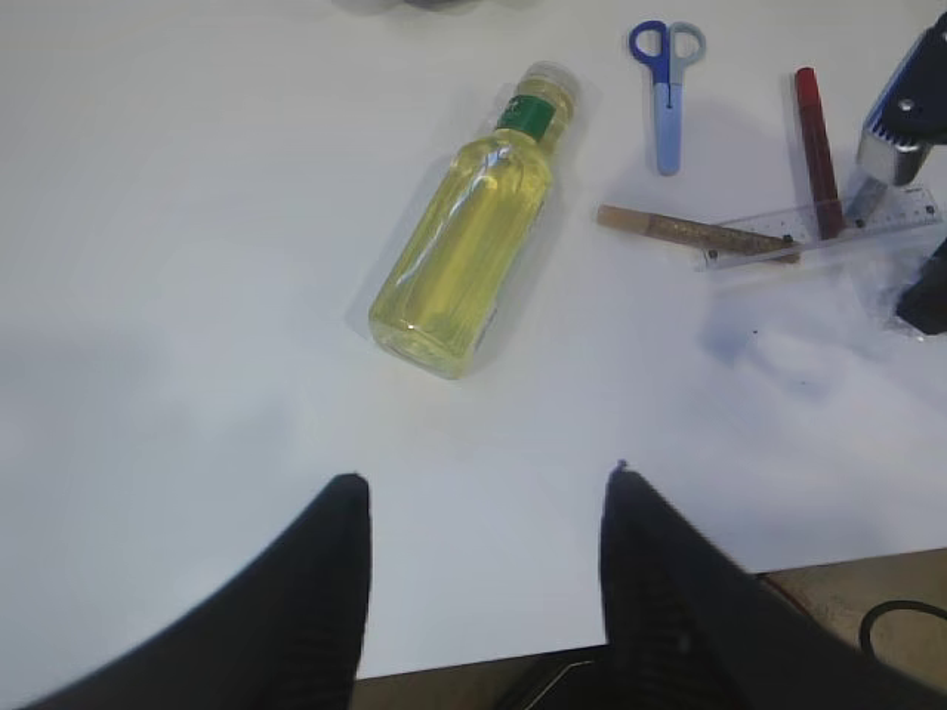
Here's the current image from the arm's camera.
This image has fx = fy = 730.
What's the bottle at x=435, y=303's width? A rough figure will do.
~6 cm.
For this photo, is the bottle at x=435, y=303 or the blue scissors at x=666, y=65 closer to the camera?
The bottle.
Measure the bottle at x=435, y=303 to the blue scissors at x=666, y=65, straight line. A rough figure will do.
~26 cm.
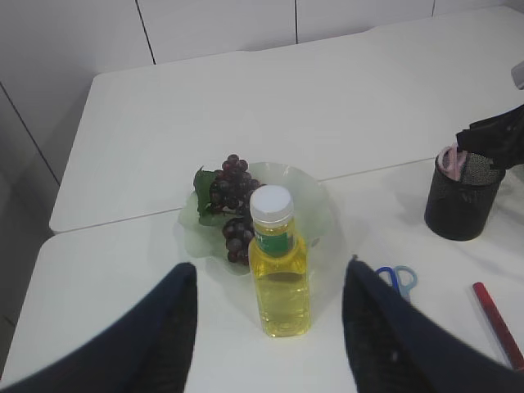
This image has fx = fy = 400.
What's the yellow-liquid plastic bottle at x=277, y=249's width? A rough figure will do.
~6 cm.
